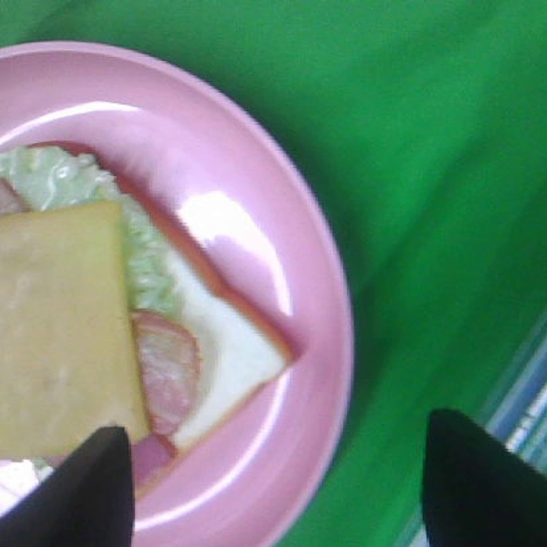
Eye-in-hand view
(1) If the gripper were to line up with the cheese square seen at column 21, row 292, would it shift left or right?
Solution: Left
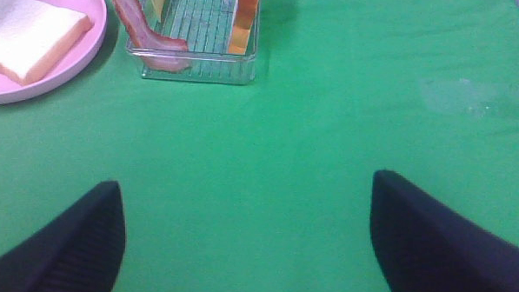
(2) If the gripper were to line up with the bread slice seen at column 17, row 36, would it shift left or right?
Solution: Left
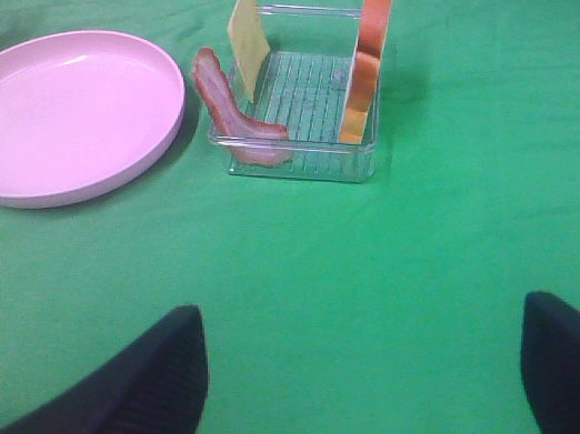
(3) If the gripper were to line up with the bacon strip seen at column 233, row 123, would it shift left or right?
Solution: Left
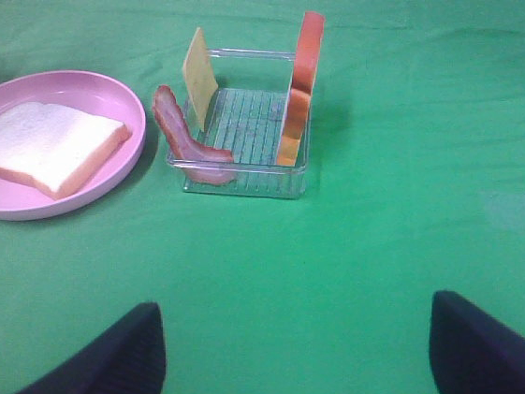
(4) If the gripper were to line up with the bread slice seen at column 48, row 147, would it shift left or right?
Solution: Left
